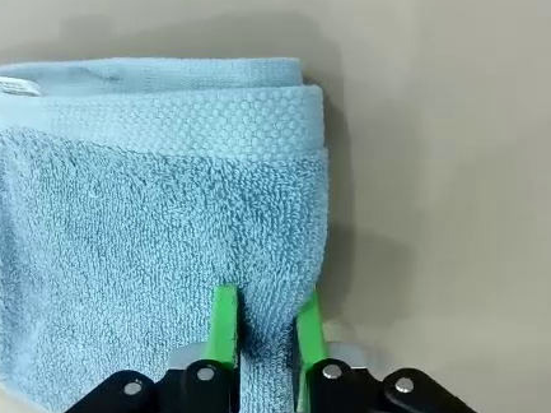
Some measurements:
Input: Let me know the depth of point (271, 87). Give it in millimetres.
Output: Around 122 millimetres.
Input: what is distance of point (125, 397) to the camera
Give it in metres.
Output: Around 0.094 metres.
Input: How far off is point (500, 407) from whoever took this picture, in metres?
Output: Around 0.145 metres.
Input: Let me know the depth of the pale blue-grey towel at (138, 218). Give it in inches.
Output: Around 6.0 inches.
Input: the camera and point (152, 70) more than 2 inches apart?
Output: Yes.
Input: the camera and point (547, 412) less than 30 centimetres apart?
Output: Yes.
